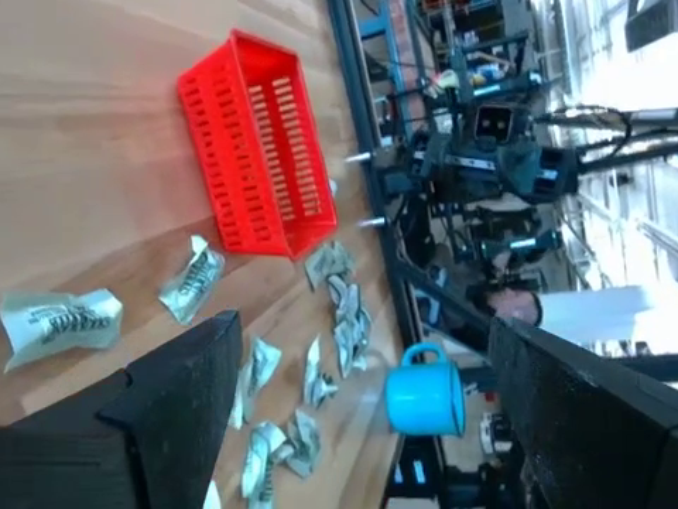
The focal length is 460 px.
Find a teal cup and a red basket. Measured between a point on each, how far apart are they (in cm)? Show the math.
Teal cup: pixel (423, 389), depth ≈ 64.4 cm
Red basket: pixel (240, 89), depth ≈ 29.2 cm
Gap in the image plane ≈ 34.7 cm
Depth gap = 64.4 − 29.2 = 35.2 cm
Total distance = √(gap in the image plane² + depth gap²) = √(34.7² + 35.2²) = 49.4 cm
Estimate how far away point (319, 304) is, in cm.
49.4
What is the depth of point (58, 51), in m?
0.23
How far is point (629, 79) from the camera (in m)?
3.27
